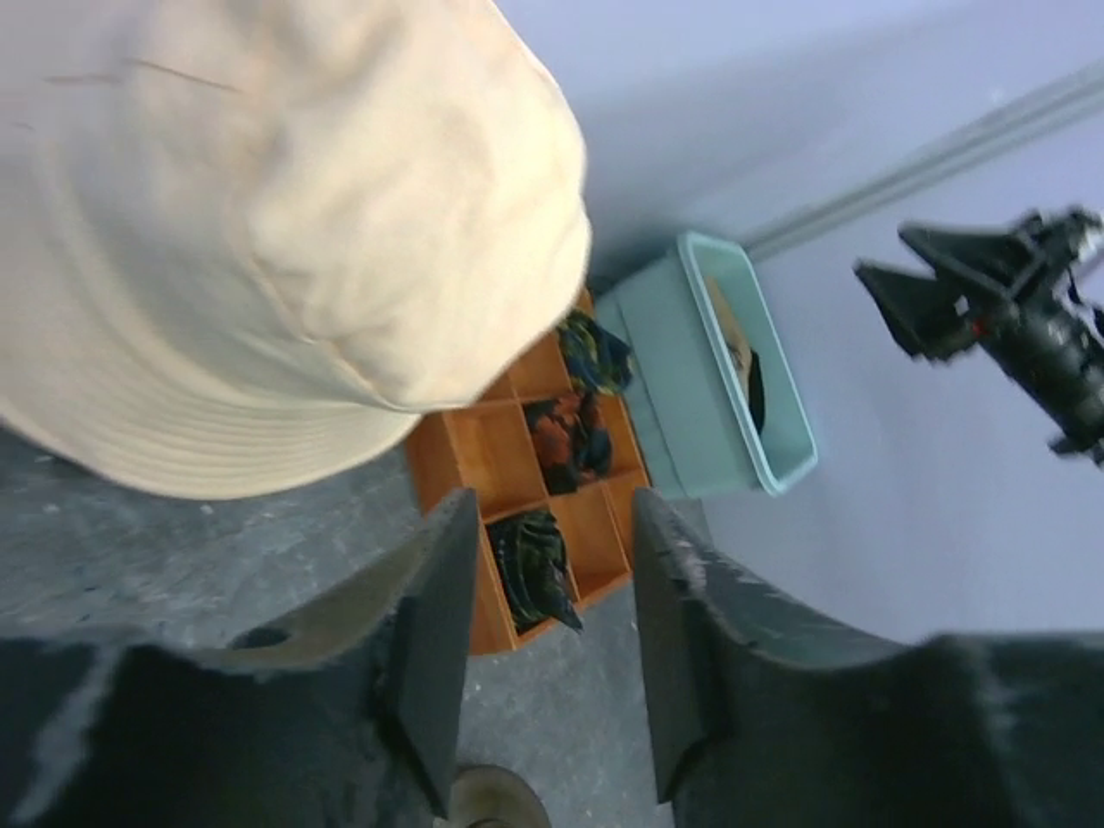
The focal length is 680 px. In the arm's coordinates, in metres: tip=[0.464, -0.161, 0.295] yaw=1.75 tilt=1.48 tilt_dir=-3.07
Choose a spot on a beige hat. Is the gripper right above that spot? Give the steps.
Beige hat: pixel (294, 219)
Going straight down, the gripper lands at: (84, 666)
Error right in the image ≈ -0.051 m (measured parallel to the ground, though from here the point appears right of the landing spot)
Error up in the image ≈ 0.081 m
Image right, in the arm's axes = (cos(yaw), sin(yaw)) = (cos(1.75), sin(1.75)) = (-0.178, 0.984)
Image up, in the arm's axes = (-sin(yaw), cos(yaw)) = (-0.984, -0.178)
Move = error right × image right + error up × image up = -0.051 × (-0.178, 0.984) + 0.081 × (-0.984, -0.178) = (-0.071, -0.065) m
New position = tip + move = (0.464, -0.161) + (-0.071, -0.065) = (0.393, -0.226) m
Distance to move = √((-0.071)² + (-0.065)²) = 0.096 m
Lined up (within 0.02 m)? 0.096 ≥ 0.02, so no
